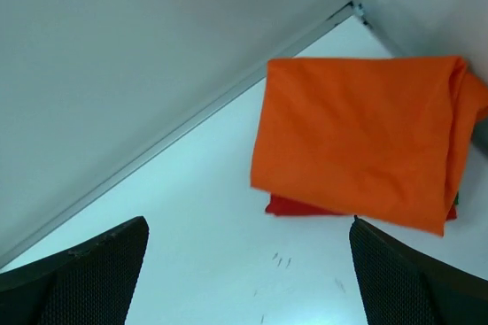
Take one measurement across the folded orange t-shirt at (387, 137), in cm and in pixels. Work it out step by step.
Physical size ≈ 24.5 cm
Edge pixels: (260, 121), (469, 148)
Size in the image = √((469 − 260)² + (148 − 121)²) = 211 px
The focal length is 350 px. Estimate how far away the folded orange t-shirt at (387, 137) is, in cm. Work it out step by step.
Depth = focal length × physical size / size in the image = 350 × 24.5 / 211 = 40.6 cm
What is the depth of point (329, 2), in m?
0.576
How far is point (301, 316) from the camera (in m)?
0.457
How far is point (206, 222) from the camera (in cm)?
56.4
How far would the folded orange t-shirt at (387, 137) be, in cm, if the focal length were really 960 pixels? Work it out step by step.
Depth = focal length × physical size / size in the image = 960 × 24.5 / 211 = 111.5 cm
